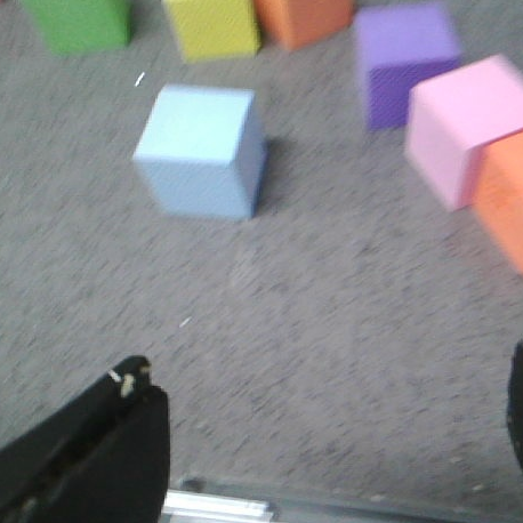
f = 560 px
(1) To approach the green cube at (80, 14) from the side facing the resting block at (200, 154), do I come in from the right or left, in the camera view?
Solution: right
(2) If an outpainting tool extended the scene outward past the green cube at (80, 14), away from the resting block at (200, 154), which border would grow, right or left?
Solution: left
